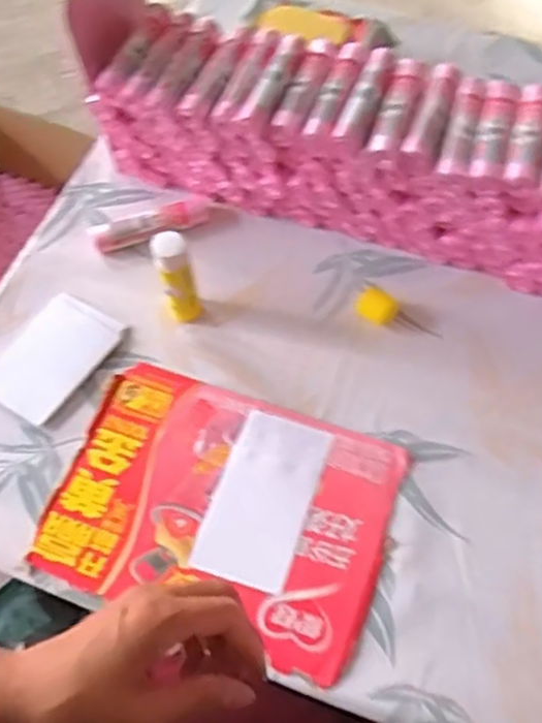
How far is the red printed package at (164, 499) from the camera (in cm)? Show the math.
Edges: (72, 461), (379, 573)
Physical size: about 27.8 cm
Size in pixels = sqrt((379 - 72)^2 + (573 - 461)^2) = 327 px
Focal length: about 760 px
Depth = focal length * physical size / size in pixels = 760 * 27.8 / 327 = 64.6 cm
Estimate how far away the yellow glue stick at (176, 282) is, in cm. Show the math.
Edges: (164, 231), (187, 323)
Physical size: about 8.6 cm
Size in pixels = sqrt((187 - 164)^2 + (323 - 231)^2) = 95 px
Depth = focal length * physical size / size in pixels = 760 * 8.6 / 95 = 68.8 cm
